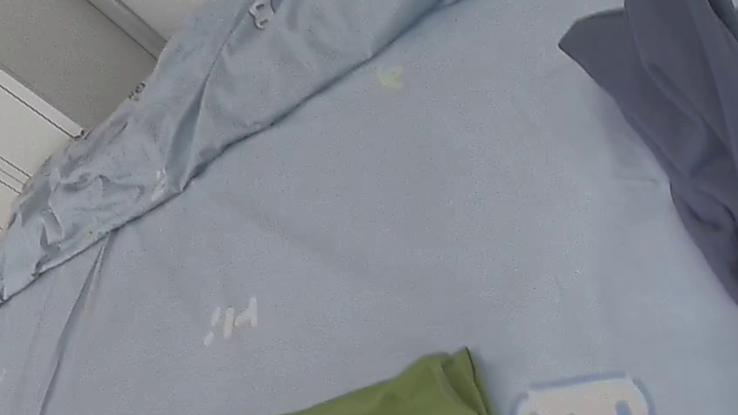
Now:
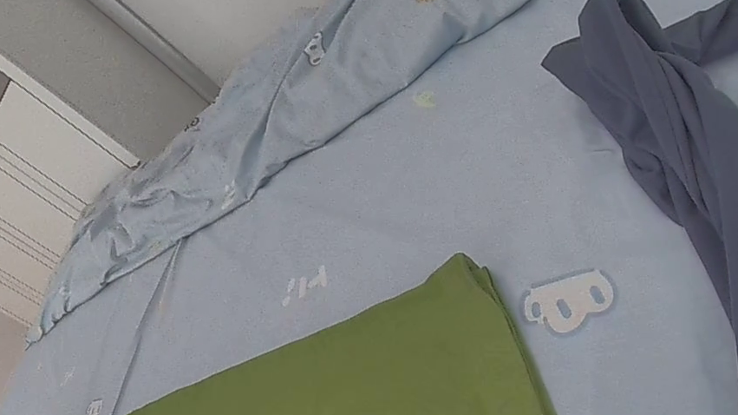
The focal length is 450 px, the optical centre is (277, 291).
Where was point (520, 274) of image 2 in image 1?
[516, 366]
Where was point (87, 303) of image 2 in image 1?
[20, 294]
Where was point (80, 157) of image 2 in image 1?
[18, 125]
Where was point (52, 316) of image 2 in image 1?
out of view
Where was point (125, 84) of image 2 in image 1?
[68, 46]
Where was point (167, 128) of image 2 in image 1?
[111, 95]
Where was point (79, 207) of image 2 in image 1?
[21, 178]
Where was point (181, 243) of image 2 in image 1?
[110, 237]
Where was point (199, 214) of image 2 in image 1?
[128, 203]
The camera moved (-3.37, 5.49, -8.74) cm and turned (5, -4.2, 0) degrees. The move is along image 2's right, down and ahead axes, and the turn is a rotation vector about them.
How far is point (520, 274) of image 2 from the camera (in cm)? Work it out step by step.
Same point in image 1: (516, 366)
Lens distortion: too large to triangulate
Depth: about 25.1 cm
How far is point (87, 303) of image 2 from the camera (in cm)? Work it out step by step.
Same point in image 1: (20, 294)
Lens distortion: too large to triangulate
Depth: about 97.6 cm
